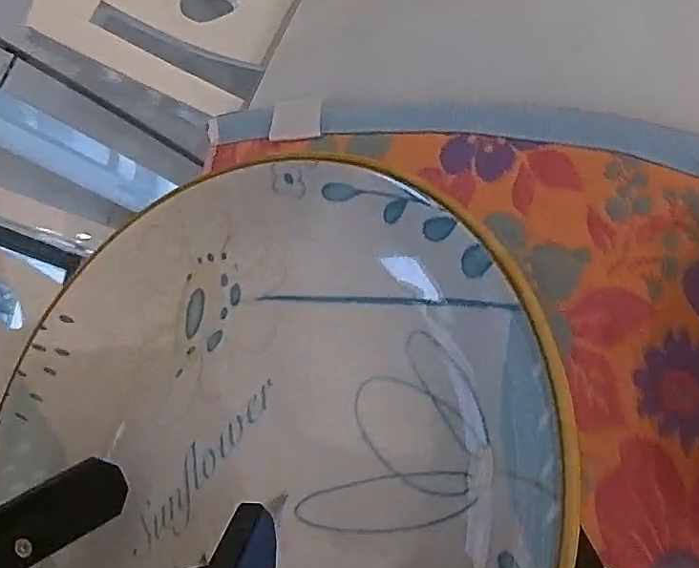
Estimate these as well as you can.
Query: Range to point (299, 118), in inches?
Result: 14.6
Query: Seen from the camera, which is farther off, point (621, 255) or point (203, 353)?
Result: point (621, 255)
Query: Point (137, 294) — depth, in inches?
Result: 7.2
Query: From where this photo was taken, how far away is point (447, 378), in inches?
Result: 5.1
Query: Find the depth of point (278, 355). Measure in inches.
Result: 6.2
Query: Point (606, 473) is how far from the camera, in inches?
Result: 8.7
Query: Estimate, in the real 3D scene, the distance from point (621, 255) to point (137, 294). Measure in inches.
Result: 8.0
